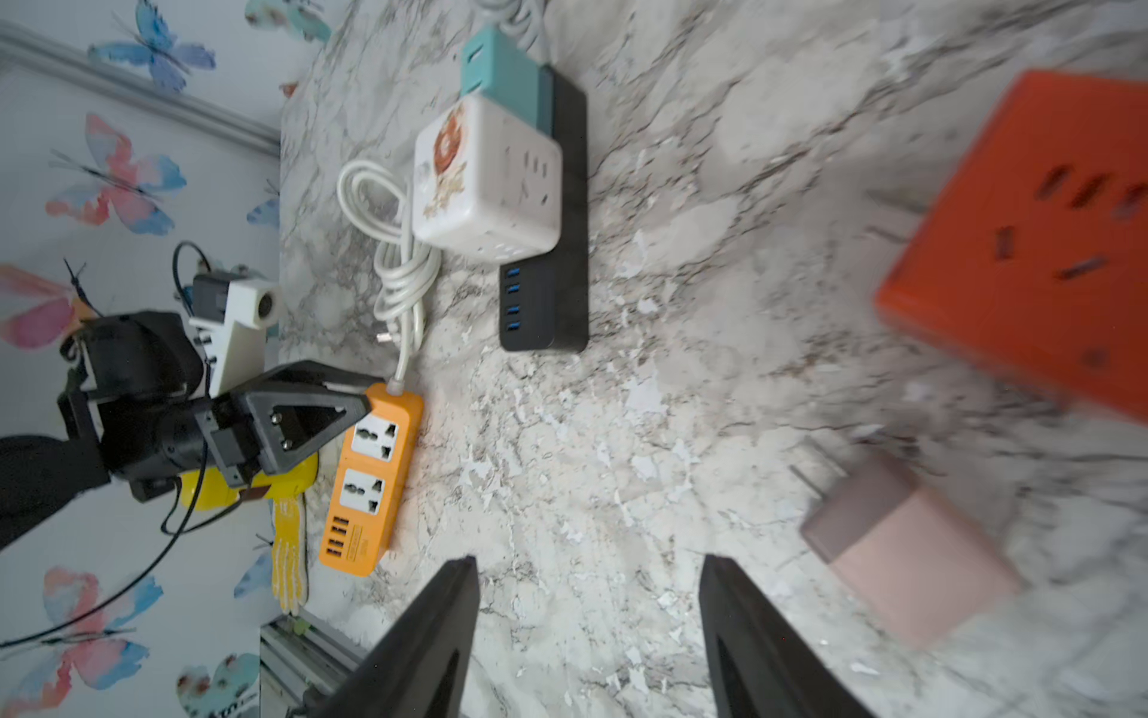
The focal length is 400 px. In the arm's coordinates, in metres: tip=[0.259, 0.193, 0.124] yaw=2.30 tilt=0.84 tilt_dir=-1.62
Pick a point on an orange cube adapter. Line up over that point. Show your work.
Orange cube adapter: at (1025, 248)
Spot straight below the gripper: (741, 492)
Gap right in the picture ≈ 0.086 m
Gap up in the picture ≈ 0.075 m
Picture right, in the arm's axes = (cos(yaw), sin(yaw)) = (cos(2.30), sin(2.30)) = (-0.666, 0.746)
Picture up, in the arm's axes = (-sin(yaw), cos(yaw)) = (-0.746, -0.666)
Move = gap right · picture right + gap up · picture up = 0.086 · (-0.666, 0.746) + 0.075 · (-0.746, -0.666) = (-0.113, 0.014) m
New position = tip + move = (0.259, 0.193) + (-0.113, 0.014) = (0.146, 0.207) m
Length of the move = √((-0.113)² + 0.014²) = 0.114 m
Lined up already (within 0.02 m)? 0.114 ≥ 0.02, so no
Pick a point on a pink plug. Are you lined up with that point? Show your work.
Pink plug: at (901, 547)
Spot straight below the gripper: (741, 492)
Gap right in the picture ≈ 0.059 m
Gap up in the picture ≈ -0.004 m
Picture right, in the arm's axes = (cos(yaw), sin(yaw)) = (cos(2.30), sin(2.30)) = (-0.666, 0.746)
Picture up, in the arm's axes = (-sin(yaw), cos(yaw)) = (-0.746, -0.666)
Move = gap right · picture right + gap up · picture up = 0.059 · (-0.666, 0.746) + (-0.004) · (-0.746, -0.666) = (-0.036, 0.047) m
New position = tip + move = (0.259, 0.193) + (-0.036, 0.047) = (0.223, 0.240) m
Length of the move = √((-0.036)² + 0.047²) = 0.059 m
Lined up (within 0.02 m)? 0.059 ≥ 0.02, so no
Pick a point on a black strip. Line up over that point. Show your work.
Black strip: at (544, 310)
Spot straight below the gripper: (741, 492)
Gap right in the picture ≈ -0.097 m
Gap up in the picture ≈ 0.087 m
Picture right, in the arm's axes = (cos(yaw), sin(yaw)) = (cos(2.30), sin(2.30)) = (-0.666, 0.746)
Picture up, in the arm's axes = (-sin(yaw), cos(yaw)) = (-0.746, -0.666)
Move = gap right · picture right + gap up · picture up = -0.097 · (-0.666, 0.746) + 0.087 · (-0.746, -0.666) = (0.000, -0.130) m
New position = tip + move = (0.259, 0.193) + (0.000, -0.130) = (0.259, 0.063) m
Length of the move = √(0.000² + (-0.130)²) = 0.130 m
Lined up already (within 0.02 m)? 0.130 ≥ 0.02, so no
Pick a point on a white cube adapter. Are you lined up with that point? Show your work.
White cube adapter: at (484, 179)
Spot straight below the gripper: (741, 492)
Gap right in the picture ≈ -0.080 m
Gap up in the picture ≈ 0.130 m
Picture right, in the arm's axes = (cos(yaw), sin(yaw)) = (cos(2.30), sin(2.30)) = (-0.666, 0.746)
Picture up, in the arm's axes = (-sin(yaw), cos(yaw)) = (-0.746, -0.666)
Move = gap right · picture right + gap up · picture up = -0.080 · (-0.666, 0.746) + 0.130 · (-0.746, -0.666) = (-0.044, -0.146) m
New position = tip + move = (0.259, 0.193) + (-0.044, -0.146) = (0.215, 0.047) m
Length of the move = √((-0.044)² + (-0.146)²) = 0.152 m
Lined up (within 0.02 m)? 0.152 ≥ 0.02, so no
